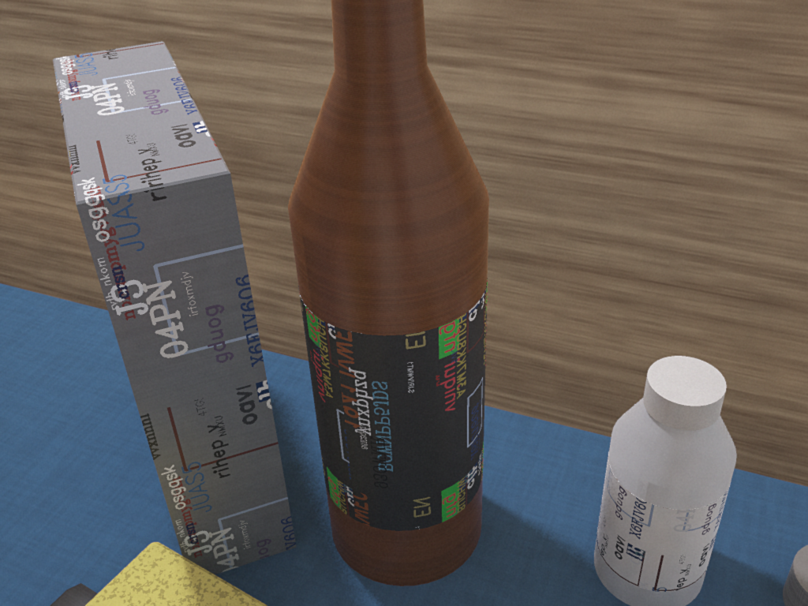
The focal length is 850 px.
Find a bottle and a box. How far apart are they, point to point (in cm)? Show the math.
Bottle: pixel (665, 486), depth ≈ 33.6 cm
Box: pixel (177, 298), depth ≈ 31.7 cm
Gap across the image ≈ 20.3 cm
Depth gap = 33.6 − 31.7 = 1.9 cm
Distance = √(gap across the image² + depth gap²) = √(20.3² + 1.9²) = 20.4 cm
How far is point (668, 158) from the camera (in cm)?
50.1
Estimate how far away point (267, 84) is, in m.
0.584
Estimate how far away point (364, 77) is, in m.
0.277
